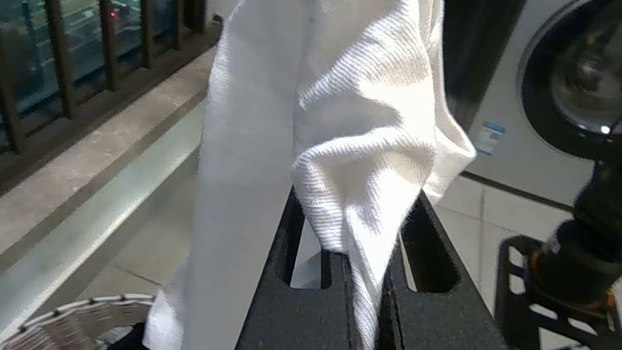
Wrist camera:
- Give an estimate of the distance between the spot at pixel [513, 103] and the washing machine @ [603, 50]. Report lengths in m. Answer in JSON.
- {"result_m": 0.25}
- How much distance separates the camera from the spot at pixel [154, 167] (m)? Answer in JSON.
- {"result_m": 1.15}
- Point to a laundry basket. Answer in JSON.
- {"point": [65, 333]}
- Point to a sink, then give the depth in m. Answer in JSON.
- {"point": null, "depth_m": null}
